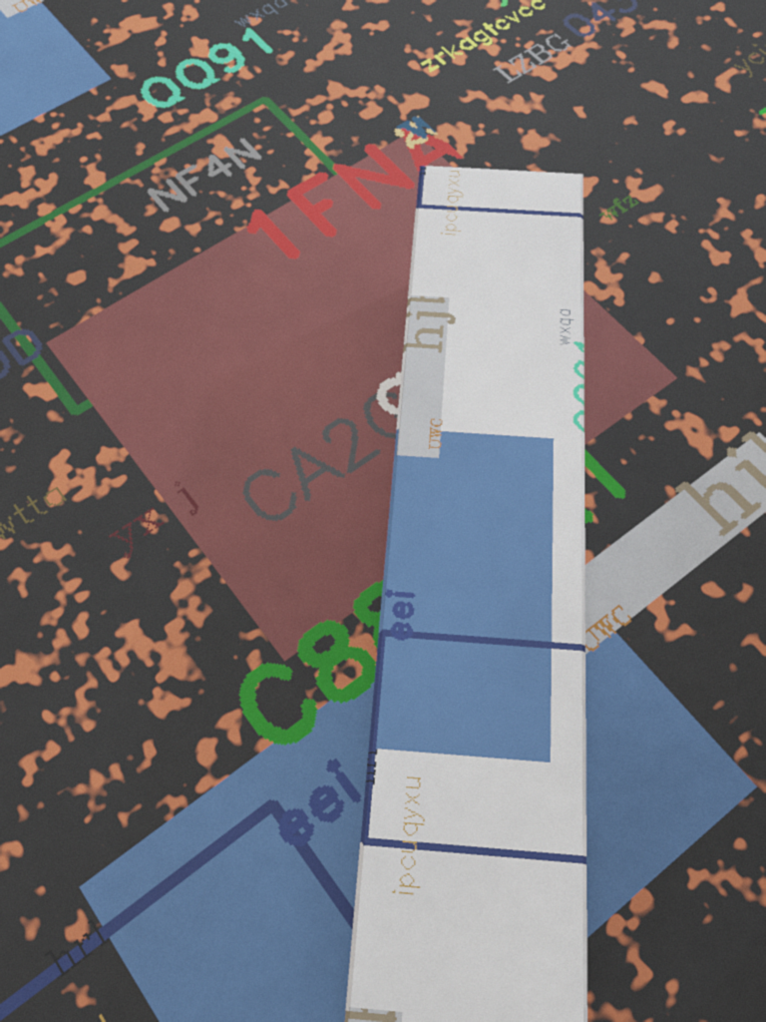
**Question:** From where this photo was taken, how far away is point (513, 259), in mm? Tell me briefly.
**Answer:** 244mm from the camera.

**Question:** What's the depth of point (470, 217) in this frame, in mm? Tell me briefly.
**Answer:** Its depth is about 250mm.

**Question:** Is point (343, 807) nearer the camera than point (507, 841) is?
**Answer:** no

